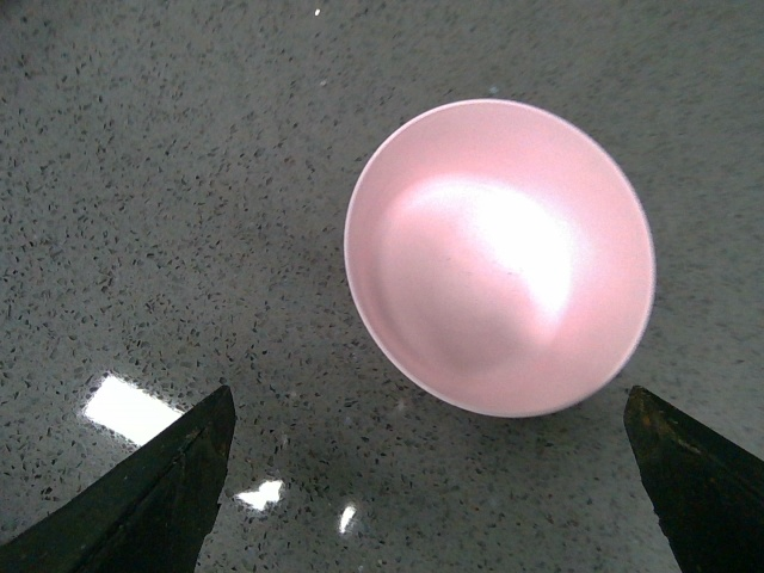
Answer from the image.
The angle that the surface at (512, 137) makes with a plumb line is 18 degrees.
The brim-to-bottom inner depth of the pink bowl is 0.04 m.
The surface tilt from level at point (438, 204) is 32 degrees.
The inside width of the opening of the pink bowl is 0.11 m.
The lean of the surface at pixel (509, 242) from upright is 86 degrees.
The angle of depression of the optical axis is 75 degrees.
